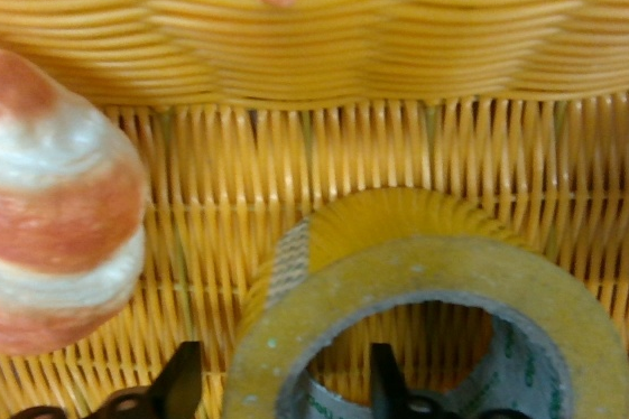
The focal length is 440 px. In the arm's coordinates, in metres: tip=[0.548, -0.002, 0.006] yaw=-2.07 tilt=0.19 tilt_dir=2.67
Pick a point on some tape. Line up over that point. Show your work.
Tape: at (379, 250)
Going straight down, the gripper lands at: (284, 379)
Error right in the picture ≈ 0.028 m
Error up in the picture ≈ 0.068 m
Picture right, in the arm's axes = (cos(yaw), sin(yaw)) = (cos(-2.07), sin(-2.07)) = (-0.479, -0.878)
Picture up, in the arm's axes = (-sin(yaw), cos(yaw)) = (0.878, -0.479)
Move = error right × picture right + error up × picture up = 0.028 × (-0.479, -0.878) + 0.068 × (0.878, -0.479) = (0.046, -0.057) m
Goal = tip + move = (0.548, -0.002) + (0.046, -0.057) = (0.594, -0.059) m
Distance to move = √(0.046² + (-0.057)²) = 0.073 m
Lined up before moving (within 0.02 m)? 0.073 ≥ 0.02, so no
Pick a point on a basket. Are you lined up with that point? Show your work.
Basket: at (508, 93)
Going straight down, the gripper lands at: (284, 379)
Error right in the picture ≈ 0.075 m
Error up in the picture ≈ 0.103 m
Picture right, in the arm's axes = (cos(yaw), sin(yaw)) = (cos(-2.07), sin(-2.07)) = (-0.479, -0.878)
Picture up, in the arm's axes = (-sin(yaw), cos(yaw)) = (0.878, -0.479)
Move = error right × picture right + error up × picture up = 0.075 × (-0.479, -0.878) + 0.103 × (0.878, -0.479) = (0.055, -0.115) m
Goal = tip + move = (0.548, -0.002) + (0.055, -0.115) = (0.603, -0.117) m
Distance to move = √(0.055² + (-0.115)²) = 0.127 m
Lined up (within 0.02 m)? 0.127 ≥ 0.02, so no
